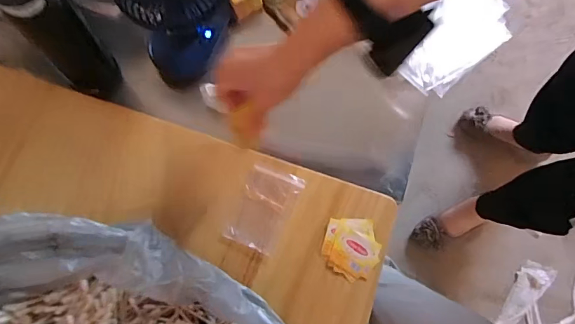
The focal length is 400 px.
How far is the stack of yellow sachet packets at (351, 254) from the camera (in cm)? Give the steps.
Opposite edges: (351, 218), (351, 282)
True size ≈ 7.5 cm
Apparent size = 282 - 218 = 64 px
Depth = focal length * true size / apparent size = 400 * 7.5 / 64 = 46.9 cm
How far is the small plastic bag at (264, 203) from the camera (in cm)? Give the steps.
Opposite edges: (281, 171), (249, 247)
True size ≈ 9.9 cm
Apparent size = sqrt((281 - 249)^2 + (247 - 171)^2) = 82 px
Depth = focal length * true size / apparent size = 400 * 9.9 / 82 = 48.3 cm
